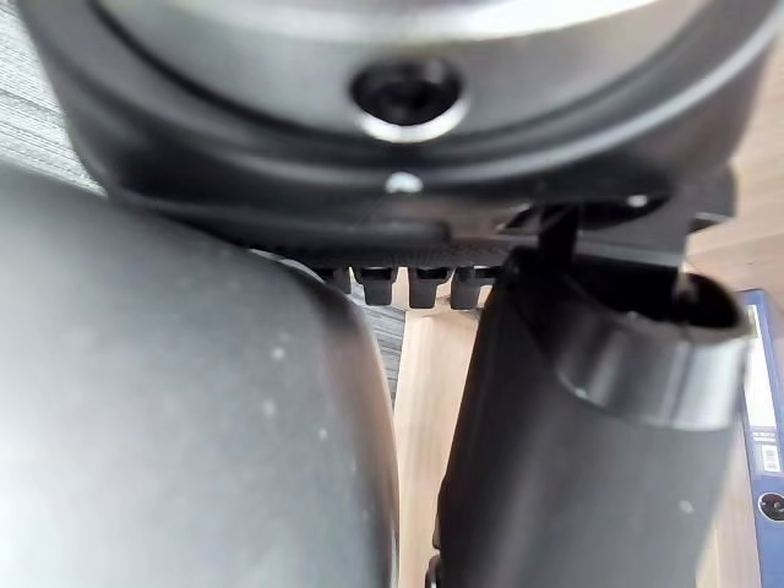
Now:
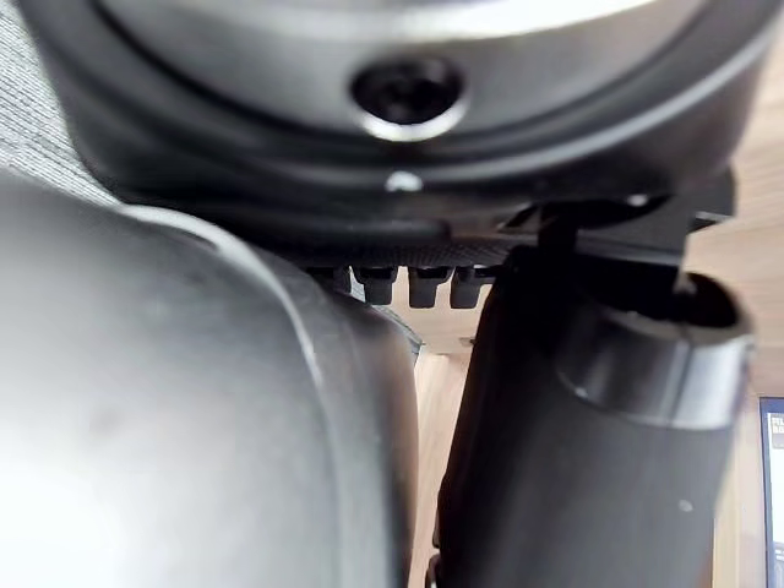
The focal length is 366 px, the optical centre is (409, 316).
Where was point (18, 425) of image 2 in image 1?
out of view
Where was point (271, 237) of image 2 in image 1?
on the gripper
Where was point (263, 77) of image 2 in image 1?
moved
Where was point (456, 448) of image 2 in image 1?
on the gripper
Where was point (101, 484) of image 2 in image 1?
out of view
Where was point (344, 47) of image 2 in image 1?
moved
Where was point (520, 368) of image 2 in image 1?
on the gripper
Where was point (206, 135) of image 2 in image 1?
on the gripper
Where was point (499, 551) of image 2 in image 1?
on the gripper
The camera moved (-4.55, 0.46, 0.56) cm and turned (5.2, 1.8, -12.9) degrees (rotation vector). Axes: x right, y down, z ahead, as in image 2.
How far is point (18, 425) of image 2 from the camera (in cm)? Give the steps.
In image 1: out of view, so can't triangulate
Estimated depth ≈ 3.2 cm
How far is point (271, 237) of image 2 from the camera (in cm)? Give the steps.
In image 1: it moves with the camera, so can't triangulate
Estimated depth ≈ 6.3 cm
